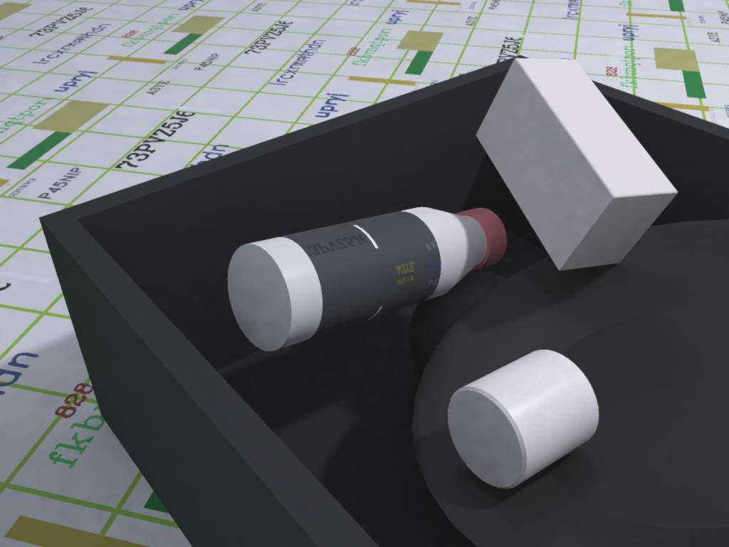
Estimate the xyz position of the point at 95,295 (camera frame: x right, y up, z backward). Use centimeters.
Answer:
(-10.3, -0.9, -28.8)

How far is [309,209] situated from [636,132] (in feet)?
0.598

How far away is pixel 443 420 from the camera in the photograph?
0.299m

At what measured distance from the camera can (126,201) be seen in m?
0.329

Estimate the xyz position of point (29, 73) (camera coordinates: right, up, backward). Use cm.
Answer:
(-35.0, 20.9, -78.6)

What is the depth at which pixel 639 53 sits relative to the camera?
2.644 feet

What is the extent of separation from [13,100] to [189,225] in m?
0.476

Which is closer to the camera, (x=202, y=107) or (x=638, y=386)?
(x=638, y=386)

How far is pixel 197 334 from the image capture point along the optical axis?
1.279ft

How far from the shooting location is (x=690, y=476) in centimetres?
25.6

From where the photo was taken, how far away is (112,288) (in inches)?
10.93

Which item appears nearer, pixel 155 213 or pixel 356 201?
pixel 155 213

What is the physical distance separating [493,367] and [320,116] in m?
0.417

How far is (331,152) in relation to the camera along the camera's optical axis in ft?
1.280

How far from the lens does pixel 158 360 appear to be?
0.247m

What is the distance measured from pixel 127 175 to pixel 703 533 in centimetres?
49.6

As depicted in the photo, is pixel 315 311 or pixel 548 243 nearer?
pixel 315 311
